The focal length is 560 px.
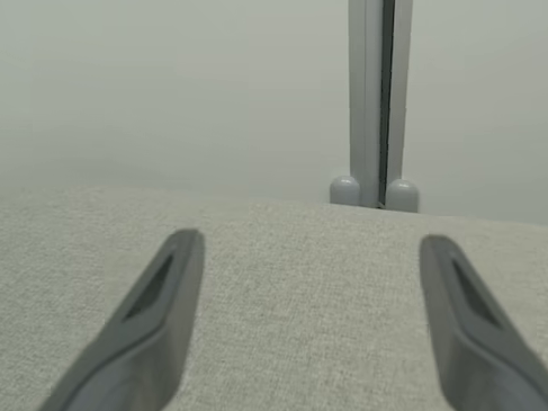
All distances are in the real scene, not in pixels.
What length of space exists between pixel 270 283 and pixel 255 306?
0.84 inches

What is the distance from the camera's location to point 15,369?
0.828 ft

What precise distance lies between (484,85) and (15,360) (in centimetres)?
49.4

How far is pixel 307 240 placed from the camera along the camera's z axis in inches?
13.32

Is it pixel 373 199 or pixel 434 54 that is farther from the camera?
pixel 373 199

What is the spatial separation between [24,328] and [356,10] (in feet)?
1.461

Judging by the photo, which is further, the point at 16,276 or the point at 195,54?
the point at 195,54

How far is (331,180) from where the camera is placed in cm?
67.7

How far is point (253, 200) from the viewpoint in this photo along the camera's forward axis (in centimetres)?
40.6

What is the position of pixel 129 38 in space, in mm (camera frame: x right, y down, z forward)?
(-170, -198, 671)

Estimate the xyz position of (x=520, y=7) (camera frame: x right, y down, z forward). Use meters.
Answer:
(0.237, -0.191, 0.513)

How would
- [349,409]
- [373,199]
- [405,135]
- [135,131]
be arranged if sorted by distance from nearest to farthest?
[349,409] → [405,135] → [373,199] → [135,131]

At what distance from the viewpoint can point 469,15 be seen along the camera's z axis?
0.532 m

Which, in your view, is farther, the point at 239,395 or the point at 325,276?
the point at 325,276

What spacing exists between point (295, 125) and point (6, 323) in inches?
17.14

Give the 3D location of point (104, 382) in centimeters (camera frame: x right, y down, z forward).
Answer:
(-2.2, 2.3, 7.4)

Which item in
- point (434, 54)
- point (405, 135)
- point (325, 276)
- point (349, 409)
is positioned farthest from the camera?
point (405, 135)

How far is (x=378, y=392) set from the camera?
223 millimetres

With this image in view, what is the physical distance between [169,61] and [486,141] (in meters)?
0.379

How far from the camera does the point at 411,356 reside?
0.785 ft

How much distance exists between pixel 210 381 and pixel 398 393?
8.0 centimetres

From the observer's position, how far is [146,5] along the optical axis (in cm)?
64.3

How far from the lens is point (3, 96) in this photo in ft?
2.570
